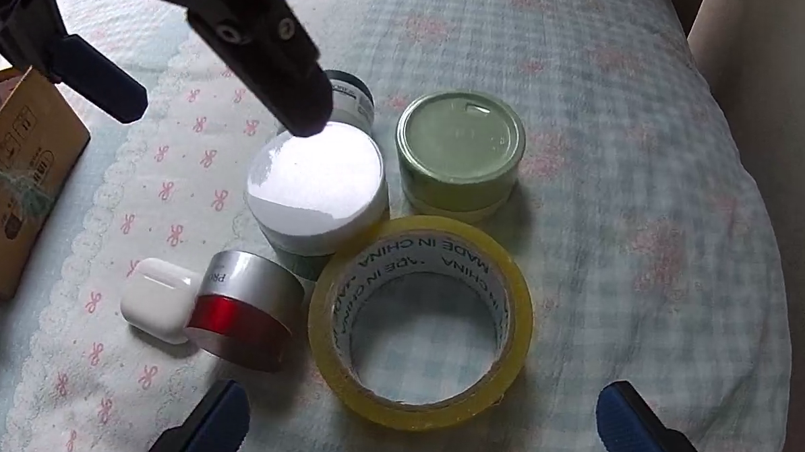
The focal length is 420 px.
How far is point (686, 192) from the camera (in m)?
0.245
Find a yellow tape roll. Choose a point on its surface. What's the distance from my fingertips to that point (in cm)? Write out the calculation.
Where the fingertips would meet: pixel (422, 381), depth ≈ 12.9 cm
Yellow tape roll: pixel (420, 243), depth ≈ 19.7 cm
Ahead = object depth - fingertip depth = 19.7 - 12.9 = 6.8 cm
Right of the fingertips ≈ 0.0 cm
Down from the fingertips ≈ -4.8 cm
Straight-line distance = √(ahead² + right² + down²) = √(6.8² + 0.0² + (-4.8)²) = 8.3 cm
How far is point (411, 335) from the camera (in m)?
0.207
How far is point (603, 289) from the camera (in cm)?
21.5
